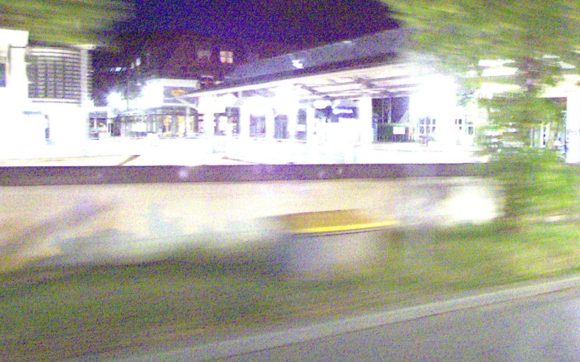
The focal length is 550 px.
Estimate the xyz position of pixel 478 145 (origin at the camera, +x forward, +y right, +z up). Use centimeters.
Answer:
(780, 264, 48)

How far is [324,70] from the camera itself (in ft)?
59.9

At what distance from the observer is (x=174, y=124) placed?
2289 inches

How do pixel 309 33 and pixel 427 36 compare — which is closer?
pixel 427 36

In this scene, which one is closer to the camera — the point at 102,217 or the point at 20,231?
the point at 20,231

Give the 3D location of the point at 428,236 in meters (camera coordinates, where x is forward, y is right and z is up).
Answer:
(7.15, 1.76, -0.67)

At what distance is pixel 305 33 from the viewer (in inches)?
2789

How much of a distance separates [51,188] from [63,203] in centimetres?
20

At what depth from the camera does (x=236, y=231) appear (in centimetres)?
679

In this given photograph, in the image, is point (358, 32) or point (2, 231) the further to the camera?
point (358, 32)

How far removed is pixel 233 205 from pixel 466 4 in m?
3.76

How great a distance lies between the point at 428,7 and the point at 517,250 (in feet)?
9.96

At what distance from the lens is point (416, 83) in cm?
581

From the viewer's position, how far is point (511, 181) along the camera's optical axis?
740 centimetres

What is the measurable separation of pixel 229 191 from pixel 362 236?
186cm

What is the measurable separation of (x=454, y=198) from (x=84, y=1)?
600cm

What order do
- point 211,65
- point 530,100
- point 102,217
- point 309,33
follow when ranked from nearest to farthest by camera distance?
1. point 102,217
2. point 530,100
3. point 211,65
4. point 309,33

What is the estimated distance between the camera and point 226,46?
61270 millimetres

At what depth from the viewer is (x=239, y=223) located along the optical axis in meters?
6.82

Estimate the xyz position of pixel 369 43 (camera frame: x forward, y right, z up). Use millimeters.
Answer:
(22005, 3185, 5338)

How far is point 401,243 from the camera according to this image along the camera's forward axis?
22.7 ft

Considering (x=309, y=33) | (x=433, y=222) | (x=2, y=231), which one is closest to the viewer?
(x=2, y=231)

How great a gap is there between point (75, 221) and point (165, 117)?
64.4 m
